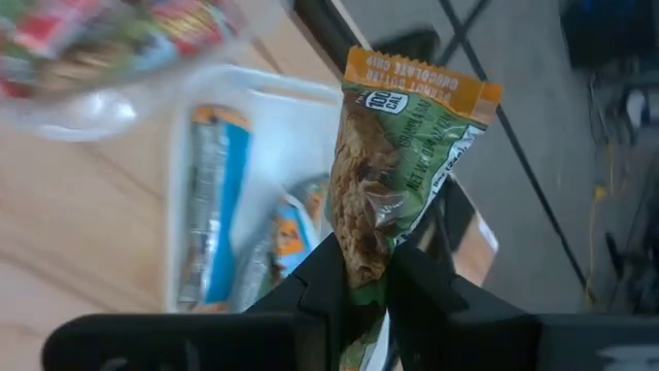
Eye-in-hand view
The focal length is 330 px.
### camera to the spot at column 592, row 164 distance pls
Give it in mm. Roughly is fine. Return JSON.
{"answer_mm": 3024}

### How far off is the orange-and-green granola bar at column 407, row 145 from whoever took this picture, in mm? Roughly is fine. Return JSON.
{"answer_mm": 93}

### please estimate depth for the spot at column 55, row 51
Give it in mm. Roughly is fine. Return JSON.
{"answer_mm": 161}

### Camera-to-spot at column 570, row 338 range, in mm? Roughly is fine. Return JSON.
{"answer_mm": 35}

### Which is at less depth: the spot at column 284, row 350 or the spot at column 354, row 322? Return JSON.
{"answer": "spot at column 284, row 350"}

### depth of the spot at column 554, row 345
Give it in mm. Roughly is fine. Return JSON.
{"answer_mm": 36}

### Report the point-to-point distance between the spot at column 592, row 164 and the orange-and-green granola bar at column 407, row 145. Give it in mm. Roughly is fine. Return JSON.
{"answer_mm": 3784}

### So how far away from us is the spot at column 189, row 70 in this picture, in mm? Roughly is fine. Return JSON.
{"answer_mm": 212}

